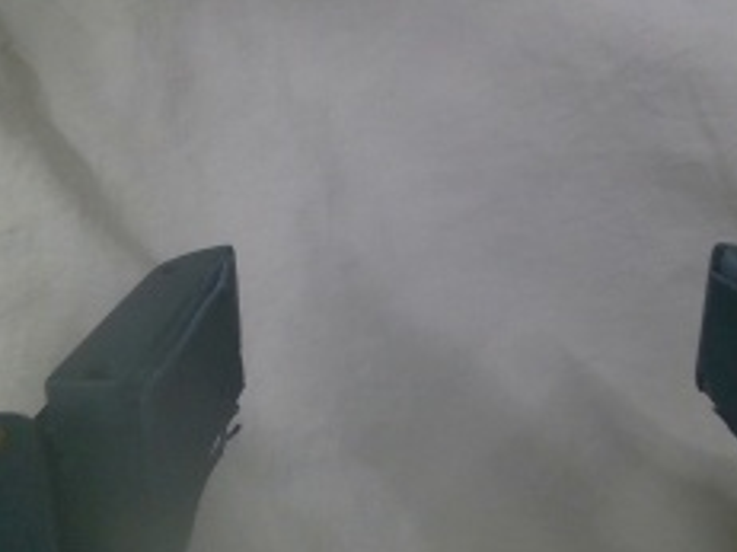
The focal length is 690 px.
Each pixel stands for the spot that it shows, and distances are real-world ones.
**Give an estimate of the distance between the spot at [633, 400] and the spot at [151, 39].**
14.7 cm

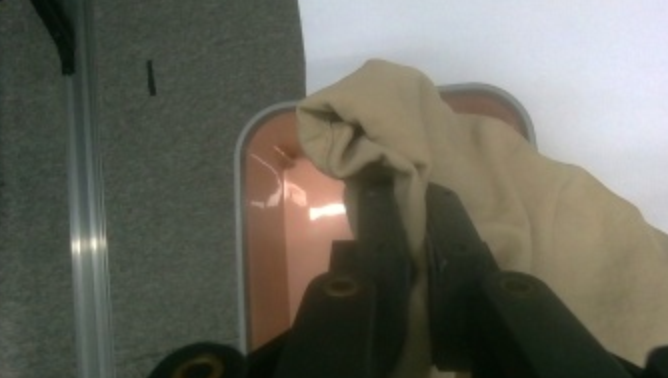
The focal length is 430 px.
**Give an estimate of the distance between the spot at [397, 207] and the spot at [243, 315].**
19.6 cm

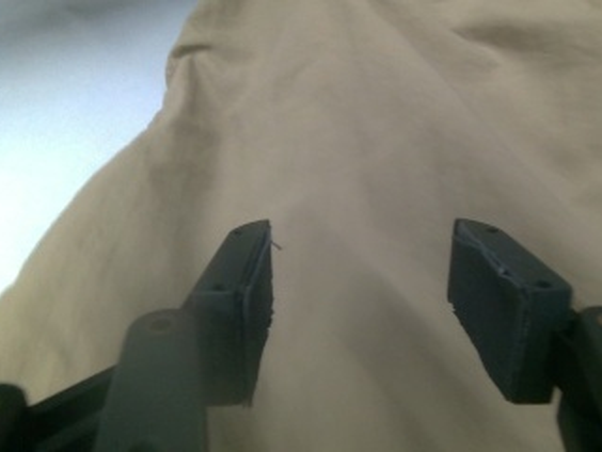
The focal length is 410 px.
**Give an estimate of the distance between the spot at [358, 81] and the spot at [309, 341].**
12.5 cm

